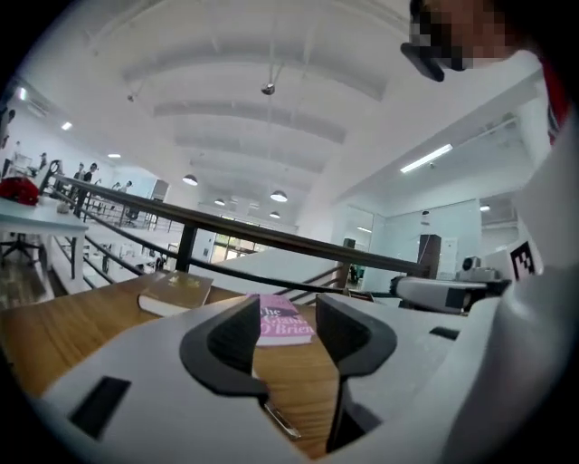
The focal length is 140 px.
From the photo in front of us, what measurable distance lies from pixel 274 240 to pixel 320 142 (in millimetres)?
3597

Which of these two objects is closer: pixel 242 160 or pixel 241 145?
pixel 241 145

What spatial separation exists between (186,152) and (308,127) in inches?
173.88

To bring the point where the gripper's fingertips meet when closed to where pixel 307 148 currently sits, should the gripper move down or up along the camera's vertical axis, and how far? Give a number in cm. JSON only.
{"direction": "up", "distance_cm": 236.2}

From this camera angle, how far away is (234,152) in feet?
13.177

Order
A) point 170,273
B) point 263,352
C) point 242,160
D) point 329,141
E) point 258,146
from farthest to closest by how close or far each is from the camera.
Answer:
point 242,160 → point 258,146 → point 329,141 → point 170,273 → point 263,352

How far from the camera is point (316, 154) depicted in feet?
11.862

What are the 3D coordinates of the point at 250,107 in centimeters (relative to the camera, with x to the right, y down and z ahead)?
(-91.2, -287.8, 248.2)

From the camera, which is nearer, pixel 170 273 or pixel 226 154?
pixel 170 273

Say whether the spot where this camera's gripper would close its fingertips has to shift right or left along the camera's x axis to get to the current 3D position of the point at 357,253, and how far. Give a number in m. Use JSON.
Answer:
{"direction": "right", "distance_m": 0.363}

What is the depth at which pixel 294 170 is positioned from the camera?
4.499 m

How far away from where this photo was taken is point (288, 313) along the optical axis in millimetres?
392

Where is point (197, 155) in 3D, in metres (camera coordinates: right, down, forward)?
(-3.405, -2.803, 4.149)

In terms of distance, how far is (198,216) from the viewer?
0.576m

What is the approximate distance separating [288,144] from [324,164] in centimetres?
126.8

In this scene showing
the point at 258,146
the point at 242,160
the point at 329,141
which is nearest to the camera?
the point at 329,141

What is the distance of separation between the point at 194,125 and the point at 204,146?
0.890m

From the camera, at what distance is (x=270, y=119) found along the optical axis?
2745 mm

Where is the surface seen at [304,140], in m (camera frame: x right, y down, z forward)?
(0.398, -2.393, 3.208)

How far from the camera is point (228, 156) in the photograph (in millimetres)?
4199

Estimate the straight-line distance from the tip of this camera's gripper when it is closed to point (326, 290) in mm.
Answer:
648

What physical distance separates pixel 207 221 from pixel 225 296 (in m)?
0.345

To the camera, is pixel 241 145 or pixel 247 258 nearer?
pixel 247 258

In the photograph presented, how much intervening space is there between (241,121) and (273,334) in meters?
4.166

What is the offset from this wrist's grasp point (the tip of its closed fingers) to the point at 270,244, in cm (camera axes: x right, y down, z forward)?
(-9.3, 0.9, 51.9)

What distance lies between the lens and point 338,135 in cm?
284.3

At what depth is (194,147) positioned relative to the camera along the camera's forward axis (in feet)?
12.338
